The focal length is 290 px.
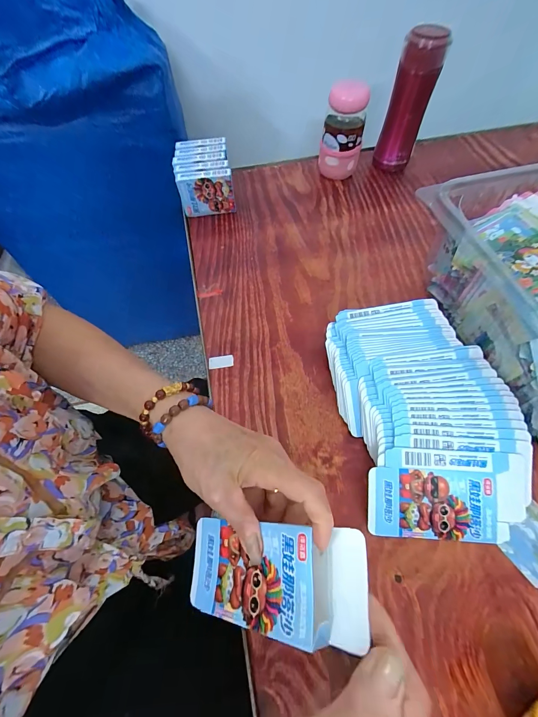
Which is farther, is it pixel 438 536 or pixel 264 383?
pixel 264 383

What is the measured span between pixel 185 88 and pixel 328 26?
2.577 ft

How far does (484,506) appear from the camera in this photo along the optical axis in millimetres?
278

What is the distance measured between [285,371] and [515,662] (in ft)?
1.066

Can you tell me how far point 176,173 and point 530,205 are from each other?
0.505 m

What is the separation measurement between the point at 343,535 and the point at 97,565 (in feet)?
0.745

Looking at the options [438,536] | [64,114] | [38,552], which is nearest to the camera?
[38,552]

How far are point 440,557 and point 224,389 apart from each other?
0.279m

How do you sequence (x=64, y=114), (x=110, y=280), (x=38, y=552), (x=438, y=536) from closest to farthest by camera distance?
1. (x=38, y=552)
2. (x=438, y=536)
3. (x=64, y=114)
4. (x=110, y=280)

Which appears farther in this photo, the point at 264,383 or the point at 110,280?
the point at 110,280

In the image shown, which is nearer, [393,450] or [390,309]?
[393,450]

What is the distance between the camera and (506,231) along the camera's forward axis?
34.0 centimetres

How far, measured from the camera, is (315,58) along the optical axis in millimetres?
418

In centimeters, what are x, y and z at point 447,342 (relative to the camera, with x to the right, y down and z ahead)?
(21.0, -1.8, 34.3)

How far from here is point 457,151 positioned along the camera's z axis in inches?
24.44

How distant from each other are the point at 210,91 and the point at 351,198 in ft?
1.985

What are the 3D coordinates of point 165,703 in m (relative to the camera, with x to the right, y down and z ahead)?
(-0.115, 0.383, 0.324)

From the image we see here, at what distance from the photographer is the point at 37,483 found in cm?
20.8

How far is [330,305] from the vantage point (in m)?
0.429

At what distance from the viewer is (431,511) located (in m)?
0.281

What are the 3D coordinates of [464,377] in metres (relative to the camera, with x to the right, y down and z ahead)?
(0.214, 0.021, 0.318)

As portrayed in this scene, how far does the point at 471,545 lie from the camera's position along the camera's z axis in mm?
277

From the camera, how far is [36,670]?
21.4 cm
